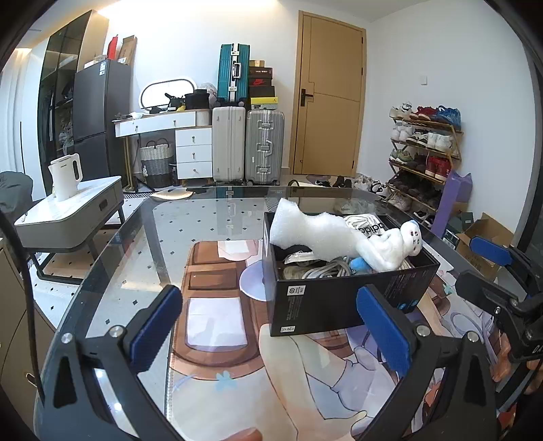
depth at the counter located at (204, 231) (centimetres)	35.1
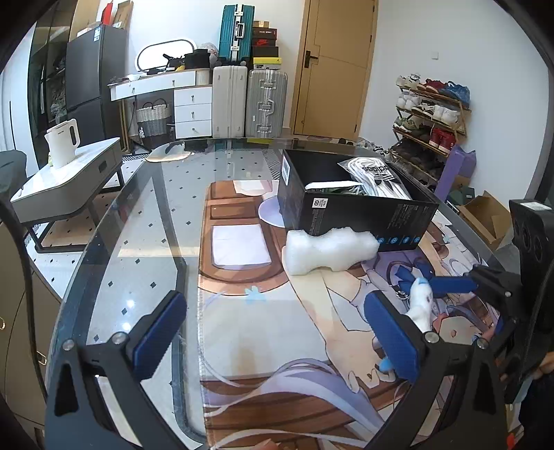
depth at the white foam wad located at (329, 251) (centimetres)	18.3
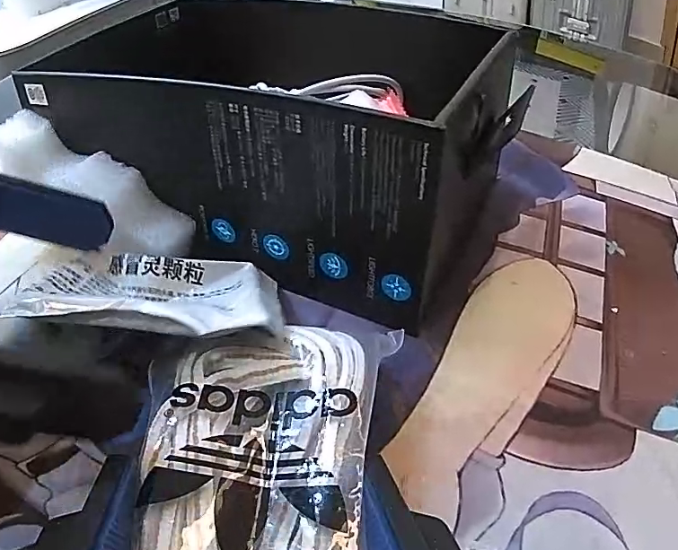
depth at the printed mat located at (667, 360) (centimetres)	17.5
